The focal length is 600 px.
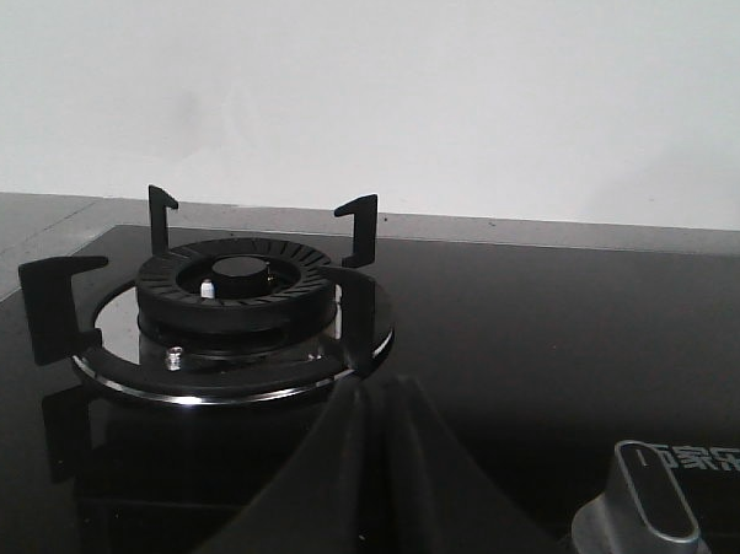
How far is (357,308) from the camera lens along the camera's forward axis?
0.285 meters

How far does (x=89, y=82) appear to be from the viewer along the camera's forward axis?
58.6 cm

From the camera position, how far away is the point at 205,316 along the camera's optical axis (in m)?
0.303

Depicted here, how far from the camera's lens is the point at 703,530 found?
0.728ft

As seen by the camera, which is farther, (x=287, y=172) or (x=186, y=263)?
(x=287, y=172)

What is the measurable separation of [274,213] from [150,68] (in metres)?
0.179

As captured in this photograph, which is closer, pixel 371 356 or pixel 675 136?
pixel 371 356

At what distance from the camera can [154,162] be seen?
2.008ft

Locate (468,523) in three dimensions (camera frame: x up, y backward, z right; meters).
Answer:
(-0.028, -0.070, 0.011)

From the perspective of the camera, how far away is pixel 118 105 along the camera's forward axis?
592mm

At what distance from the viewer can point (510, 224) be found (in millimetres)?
592

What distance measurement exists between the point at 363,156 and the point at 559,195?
0.657ft

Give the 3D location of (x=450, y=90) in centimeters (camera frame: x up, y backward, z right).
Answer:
(17.7, -56.6, 7.6)

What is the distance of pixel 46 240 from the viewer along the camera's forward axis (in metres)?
0.508

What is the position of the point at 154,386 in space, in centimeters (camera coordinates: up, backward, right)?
(-5.0, -28.3, -9.9)

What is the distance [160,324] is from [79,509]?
107mm

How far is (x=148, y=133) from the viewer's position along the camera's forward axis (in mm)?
601

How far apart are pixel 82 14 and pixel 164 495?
50.1cm

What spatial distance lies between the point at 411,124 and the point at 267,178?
15.4 centimetres

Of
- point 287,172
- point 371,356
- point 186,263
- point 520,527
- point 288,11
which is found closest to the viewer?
point 520,527

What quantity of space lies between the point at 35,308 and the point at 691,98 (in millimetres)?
559

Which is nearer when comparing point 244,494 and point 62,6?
point 244,494

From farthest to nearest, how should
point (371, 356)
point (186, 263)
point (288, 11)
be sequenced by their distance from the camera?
1. point (288, 11)
2. point (186, 263)
3. point (371, 356)
